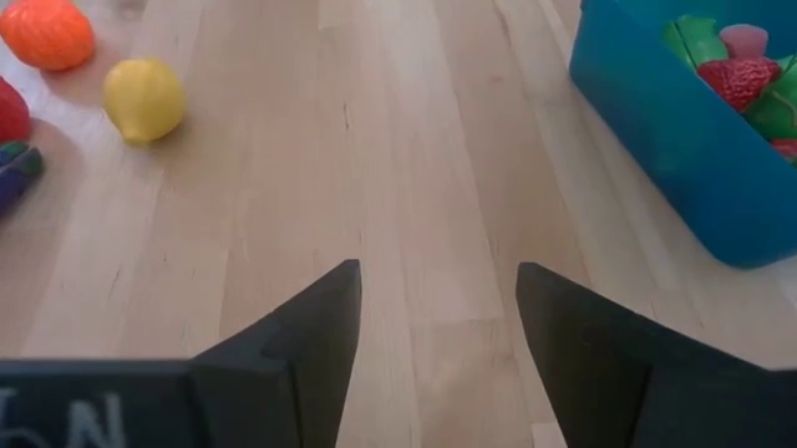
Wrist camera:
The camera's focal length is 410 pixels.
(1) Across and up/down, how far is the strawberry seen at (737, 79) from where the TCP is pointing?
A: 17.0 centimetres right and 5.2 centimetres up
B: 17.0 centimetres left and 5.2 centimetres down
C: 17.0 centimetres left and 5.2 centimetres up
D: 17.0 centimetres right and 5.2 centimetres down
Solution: A
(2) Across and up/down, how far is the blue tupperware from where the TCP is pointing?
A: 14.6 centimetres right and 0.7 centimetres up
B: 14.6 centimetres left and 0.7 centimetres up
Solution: A
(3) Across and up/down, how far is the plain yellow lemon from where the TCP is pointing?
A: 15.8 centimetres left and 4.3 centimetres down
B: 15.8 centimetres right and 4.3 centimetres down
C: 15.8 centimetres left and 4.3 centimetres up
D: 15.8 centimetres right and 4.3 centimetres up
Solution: C
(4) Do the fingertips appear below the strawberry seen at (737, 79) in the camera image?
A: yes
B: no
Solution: A
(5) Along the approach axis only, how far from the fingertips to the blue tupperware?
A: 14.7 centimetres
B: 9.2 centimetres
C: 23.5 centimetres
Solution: B
